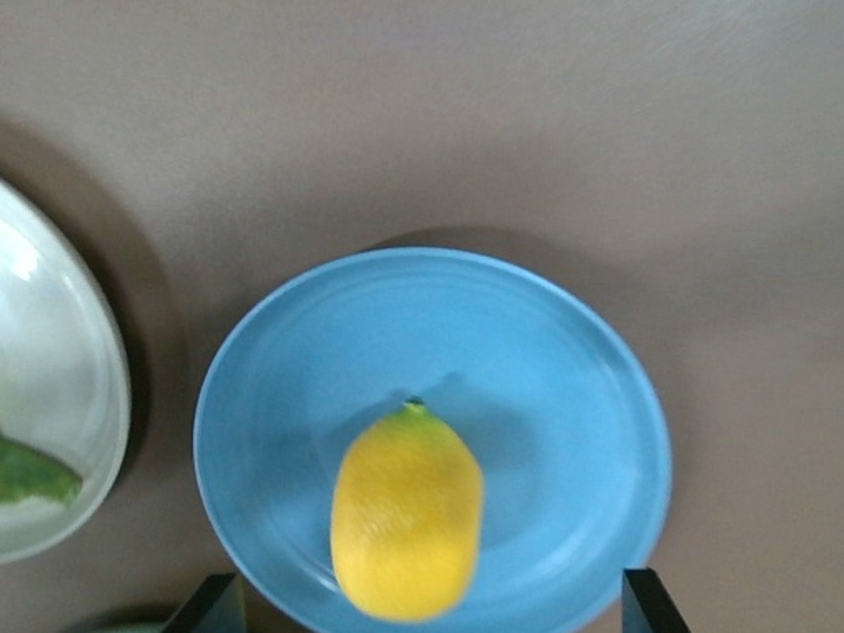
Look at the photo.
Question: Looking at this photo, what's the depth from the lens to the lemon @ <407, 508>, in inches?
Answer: The depth is 9.0 in.

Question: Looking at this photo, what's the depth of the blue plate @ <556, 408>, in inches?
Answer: The depth is 10.7 in.

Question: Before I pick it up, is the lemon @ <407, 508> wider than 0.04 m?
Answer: Yes

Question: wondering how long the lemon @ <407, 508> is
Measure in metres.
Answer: 0.083 m, roughly.

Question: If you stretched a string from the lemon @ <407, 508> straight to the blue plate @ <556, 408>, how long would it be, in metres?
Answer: Approximately 0.079 m.

